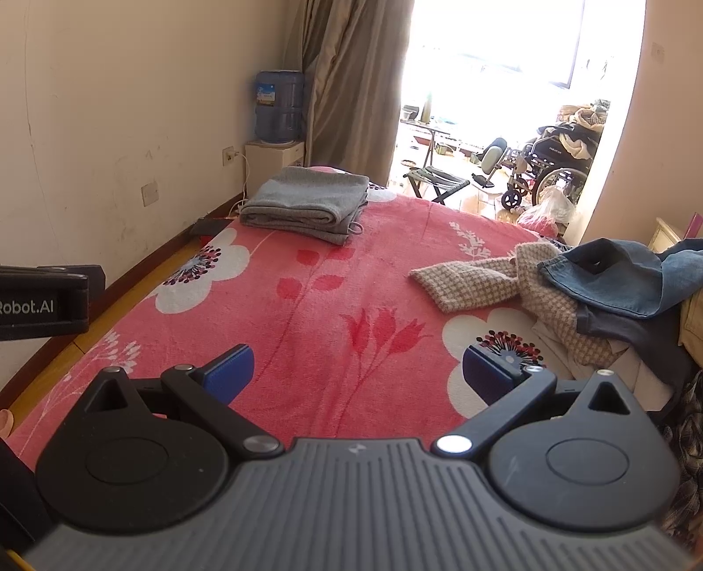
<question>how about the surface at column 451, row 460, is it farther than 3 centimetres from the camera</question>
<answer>yes</answer>
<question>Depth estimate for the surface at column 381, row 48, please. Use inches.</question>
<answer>around 54.1 inches</answer>
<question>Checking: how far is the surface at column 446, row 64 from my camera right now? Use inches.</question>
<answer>around 85.3 inches</answer>
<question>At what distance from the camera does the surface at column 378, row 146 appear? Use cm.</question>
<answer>around 166.6 centimetres</answer>
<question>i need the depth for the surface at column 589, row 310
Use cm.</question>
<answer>around 39.9 centimetres</answer>
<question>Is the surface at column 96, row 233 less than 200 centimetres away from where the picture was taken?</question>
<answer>yes</answer>
